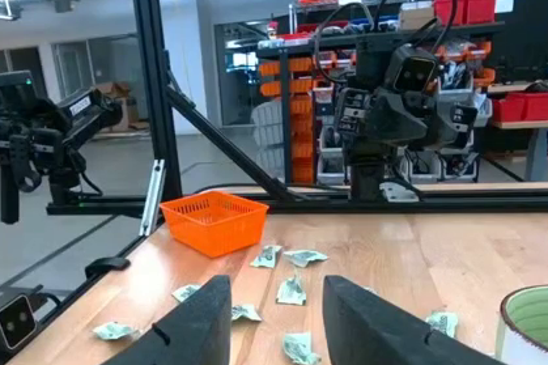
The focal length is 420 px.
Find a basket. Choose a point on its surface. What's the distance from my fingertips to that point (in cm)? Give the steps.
Where the fingertips would meet: at (276, 292), depth: about 10.9 cm
Basket: at (222, 223), depth: about 58.5 cm
Forward = object depth - fingertip depth = 58.5 - 10.9 = 47.6 cm
Right of the fingertips: about -2.8 cm
Down from the fingertips: about -1.5 cm
Distance = sqrt(forward^2 + right^2 + down^2) = sqrt(47.6^2 + (-2.8)^2 + (-1.5)^2) = 47.7 cm
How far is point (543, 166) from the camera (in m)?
2.266
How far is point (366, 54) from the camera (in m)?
0.591
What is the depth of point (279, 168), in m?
2.699
